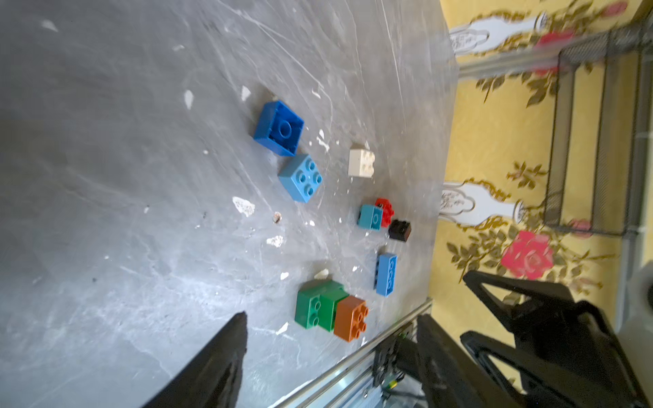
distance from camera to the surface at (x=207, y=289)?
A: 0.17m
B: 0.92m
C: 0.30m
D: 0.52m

A

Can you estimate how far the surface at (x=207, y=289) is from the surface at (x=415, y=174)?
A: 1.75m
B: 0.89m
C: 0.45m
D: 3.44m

C

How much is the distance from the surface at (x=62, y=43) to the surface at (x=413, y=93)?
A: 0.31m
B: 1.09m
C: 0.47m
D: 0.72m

C

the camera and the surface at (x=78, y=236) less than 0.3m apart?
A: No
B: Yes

B

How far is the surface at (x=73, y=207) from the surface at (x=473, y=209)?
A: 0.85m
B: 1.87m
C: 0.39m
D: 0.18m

A

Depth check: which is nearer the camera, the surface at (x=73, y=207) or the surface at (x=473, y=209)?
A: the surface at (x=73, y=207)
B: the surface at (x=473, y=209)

A

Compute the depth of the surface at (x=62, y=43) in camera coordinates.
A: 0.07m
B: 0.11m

B

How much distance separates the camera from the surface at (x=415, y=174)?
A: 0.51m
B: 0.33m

A

